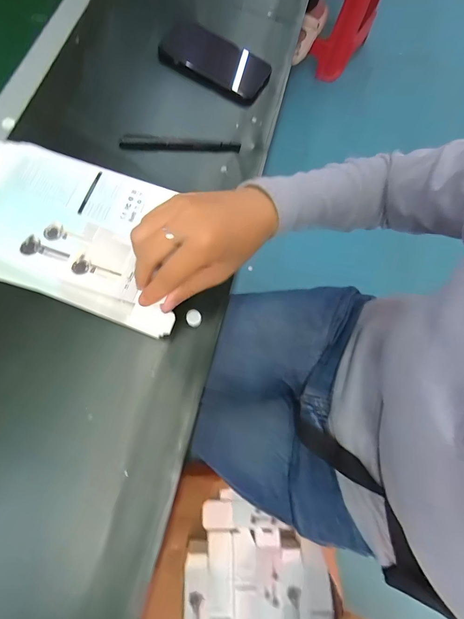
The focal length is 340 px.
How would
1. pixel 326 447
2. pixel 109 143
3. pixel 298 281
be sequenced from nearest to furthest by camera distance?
pixel 109 143, pixel 326 447, pixel 298 281

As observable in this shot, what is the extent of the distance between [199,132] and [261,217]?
0.263 metres

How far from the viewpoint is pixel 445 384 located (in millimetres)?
250

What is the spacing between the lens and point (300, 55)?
1213mm

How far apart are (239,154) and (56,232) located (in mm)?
243

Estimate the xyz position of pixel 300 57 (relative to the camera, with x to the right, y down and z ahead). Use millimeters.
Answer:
(278, -1023, 1235)

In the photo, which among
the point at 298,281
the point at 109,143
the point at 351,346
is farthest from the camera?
the point at 298,281

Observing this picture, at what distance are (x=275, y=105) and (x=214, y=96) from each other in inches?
3.45

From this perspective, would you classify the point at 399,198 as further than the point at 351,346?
No

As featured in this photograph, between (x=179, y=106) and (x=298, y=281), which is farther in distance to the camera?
(x=298, y=281)

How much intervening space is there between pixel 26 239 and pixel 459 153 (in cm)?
37.7

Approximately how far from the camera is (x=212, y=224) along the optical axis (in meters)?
0.237

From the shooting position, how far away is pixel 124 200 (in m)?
0.299

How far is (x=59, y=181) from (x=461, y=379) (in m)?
0.356

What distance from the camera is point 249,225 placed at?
0.254 metres

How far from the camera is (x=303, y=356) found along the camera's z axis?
1.564 feet

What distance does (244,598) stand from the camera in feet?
3.051

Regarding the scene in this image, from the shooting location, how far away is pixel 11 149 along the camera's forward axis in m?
0.292

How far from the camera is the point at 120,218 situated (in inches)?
11.63

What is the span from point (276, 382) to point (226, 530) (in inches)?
25.64

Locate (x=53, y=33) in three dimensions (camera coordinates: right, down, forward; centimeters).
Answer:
(-24.3, -37.4, 38.4)

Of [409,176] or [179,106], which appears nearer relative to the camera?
[409,176]

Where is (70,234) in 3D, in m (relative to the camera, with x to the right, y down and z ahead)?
(-0.147, -0.069, 0.286)
